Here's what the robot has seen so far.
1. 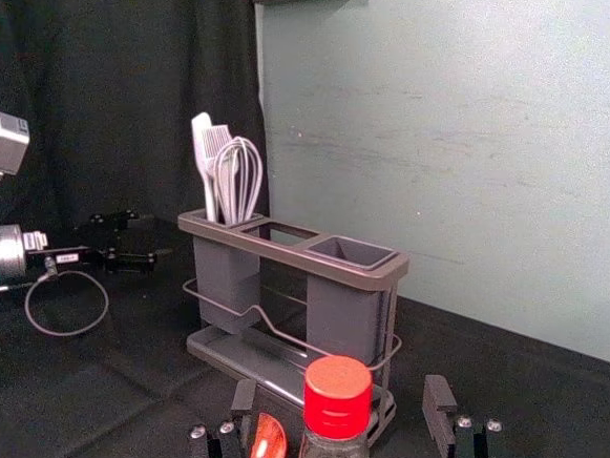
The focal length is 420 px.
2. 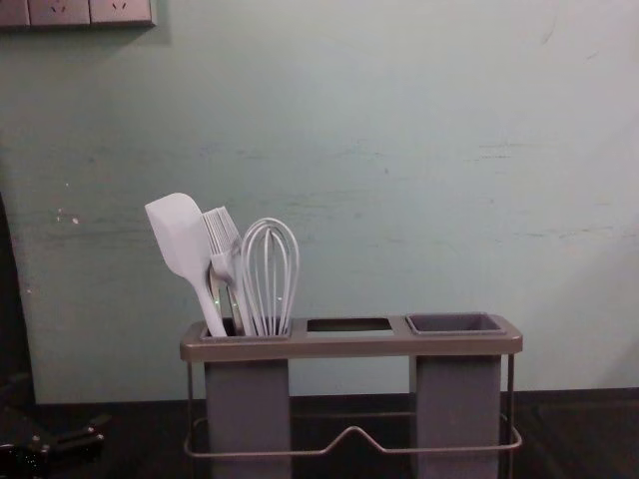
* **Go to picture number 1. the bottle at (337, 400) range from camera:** 0.161 m.
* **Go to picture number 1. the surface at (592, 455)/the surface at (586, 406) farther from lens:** The surface at (586, 406).
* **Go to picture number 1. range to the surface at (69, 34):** 0.791 m.
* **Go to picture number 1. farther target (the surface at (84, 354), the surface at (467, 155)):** The surface at (467, 155).
